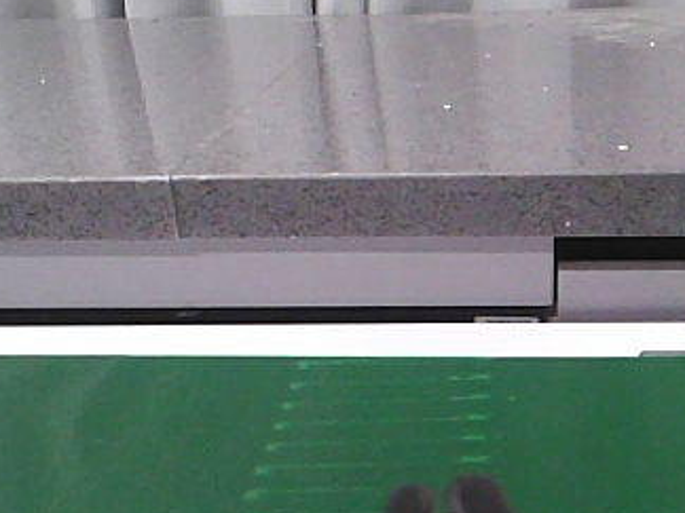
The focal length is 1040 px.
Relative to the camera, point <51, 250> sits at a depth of 65.2cm.
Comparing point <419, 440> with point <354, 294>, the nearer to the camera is point <419, 440>.
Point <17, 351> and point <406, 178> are 25.0cm apart.
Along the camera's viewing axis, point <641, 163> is 57.8cm out.
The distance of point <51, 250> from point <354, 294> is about 18.5cm.
